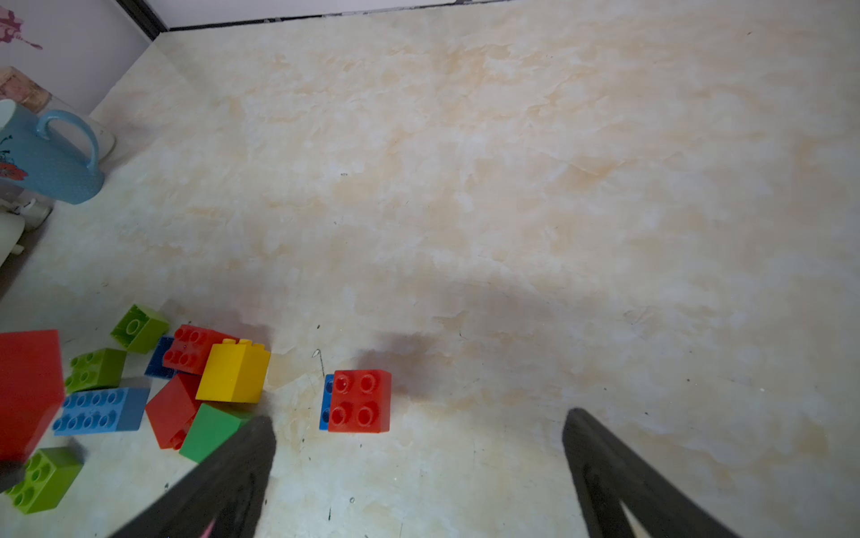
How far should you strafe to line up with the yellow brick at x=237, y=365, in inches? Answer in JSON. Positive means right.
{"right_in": -5.5}
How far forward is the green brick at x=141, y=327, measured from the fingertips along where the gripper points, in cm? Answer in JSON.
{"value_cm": 15.9}
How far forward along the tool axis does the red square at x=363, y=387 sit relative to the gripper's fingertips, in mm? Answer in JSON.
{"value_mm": 65}
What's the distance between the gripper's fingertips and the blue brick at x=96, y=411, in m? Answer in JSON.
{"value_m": 0.320}
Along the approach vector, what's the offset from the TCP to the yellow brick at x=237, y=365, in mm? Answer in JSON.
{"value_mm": 109}
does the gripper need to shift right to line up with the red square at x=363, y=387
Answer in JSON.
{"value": false}
